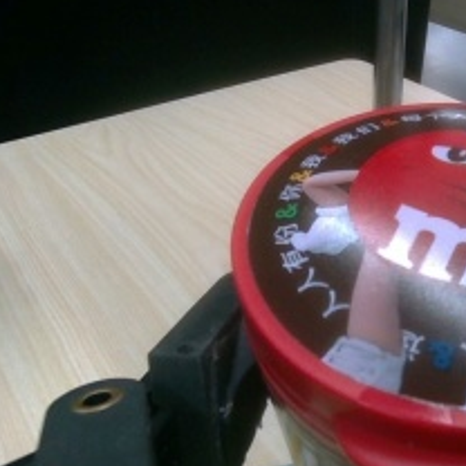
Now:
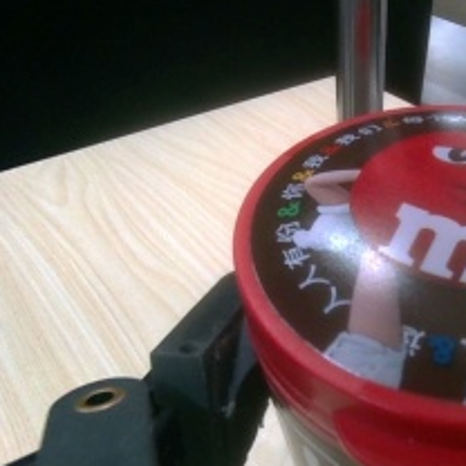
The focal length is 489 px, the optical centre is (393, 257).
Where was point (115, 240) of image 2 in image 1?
[159, 183]
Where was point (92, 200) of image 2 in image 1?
[136, 153]
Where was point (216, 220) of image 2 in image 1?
[246, 169]
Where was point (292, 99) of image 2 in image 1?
[307, 77]
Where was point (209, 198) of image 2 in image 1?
[239, 153]
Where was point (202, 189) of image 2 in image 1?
[232, 146]
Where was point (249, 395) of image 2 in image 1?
on the gripper
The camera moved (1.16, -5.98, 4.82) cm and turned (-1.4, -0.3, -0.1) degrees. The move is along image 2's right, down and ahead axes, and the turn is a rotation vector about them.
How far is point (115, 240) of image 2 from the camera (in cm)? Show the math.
Same point in image 1: (159, 183)
Lens distortion: small
Corrected for the turn = (159, 183) rotated by (1.4, 0.3, 0.1) degrees = (161, 171)
Parallax in y = 171 − 240 = -69 px
Pixels from centre = 171 − 257 = -86 px
Depth = (focal length × move down − pixels from centre × move ahead) ÷ parallax = (489 × (-5.98) − (-86) × 4.82) ÷ (-69) = (-2924.22 − (-414.52)) ÷ (-69) = -2509.7 ÷ (-69) = 36.4 cm
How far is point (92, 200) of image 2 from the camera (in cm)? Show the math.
Same point in image 1: (136, 153)
Lens distortion: small
Corrected for the turn = (136, 153) rotated by (1.4, 0.3, 0.1) degrees = (138, 140)
Parallax in y = 140 − 200 = -60 px
Pixels from centre = 140 − 257 = -117 px
Depth = (focal length × move down − pixels from centre × move ahead) ÷ parallax = (489 × (-5.98) − (-117) × 4.82) ÷ (-60) = (-2924.22 − (-563.94)) ÷ (-60) = -2360.28 ÷ (-60) = 39.3 cm
